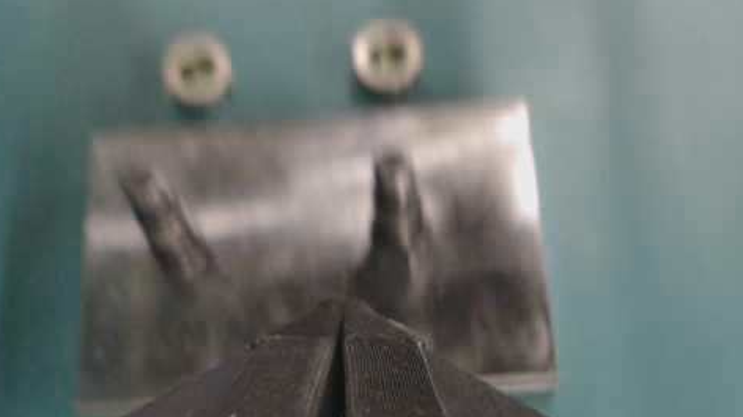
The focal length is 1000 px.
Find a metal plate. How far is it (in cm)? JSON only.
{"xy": [399, 208], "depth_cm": 28.3}
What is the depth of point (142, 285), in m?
0.32
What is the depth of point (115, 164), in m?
0.34
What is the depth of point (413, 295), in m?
0.32
